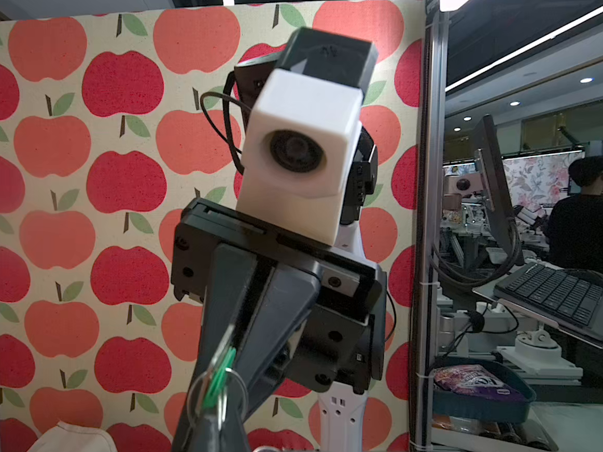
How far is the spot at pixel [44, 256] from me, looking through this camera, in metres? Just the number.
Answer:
0.707
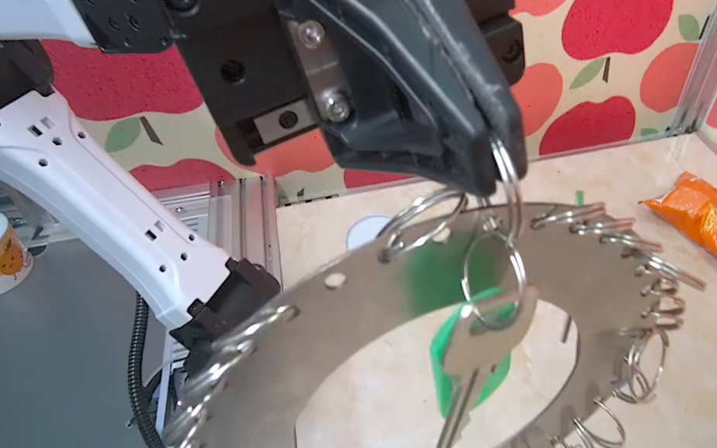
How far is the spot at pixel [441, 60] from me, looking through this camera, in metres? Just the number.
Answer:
0.094
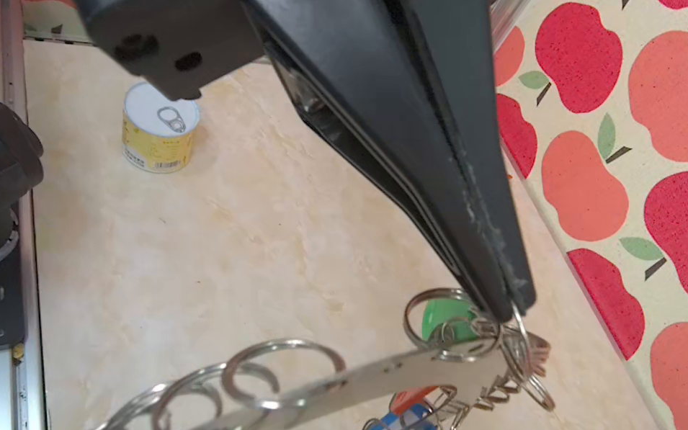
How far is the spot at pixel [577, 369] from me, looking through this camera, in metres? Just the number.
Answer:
0.652
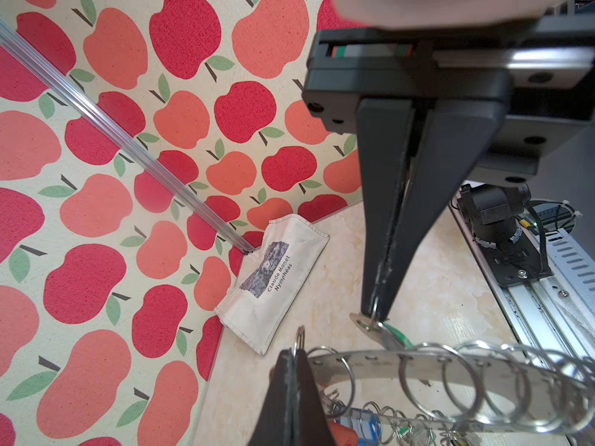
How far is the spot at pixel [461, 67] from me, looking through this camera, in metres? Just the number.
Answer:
0.085
